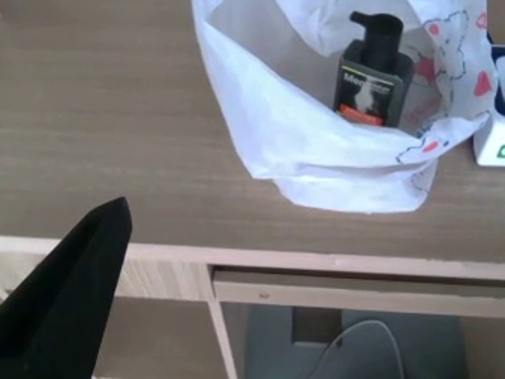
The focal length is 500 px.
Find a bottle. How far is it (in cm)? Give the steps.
Position in the image: (376, 71)
Edges: (340, 61), (410, 75)
Apparent span = sqrt((410 - 340)^2 + (75 - 61)^2) = 71 px
Actual span: about 6.2 cm
Distance from the camera = focal length * actual span / apparent span = 500 * 6.2 / 71 = 43.7 cm
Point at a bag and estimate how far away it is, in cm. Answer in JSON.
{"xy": [276, 0], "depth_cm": 53.1}
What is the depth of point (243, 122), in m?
0.40
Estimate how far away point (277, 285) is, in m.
0.53
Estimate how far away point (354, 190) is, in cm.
42.5
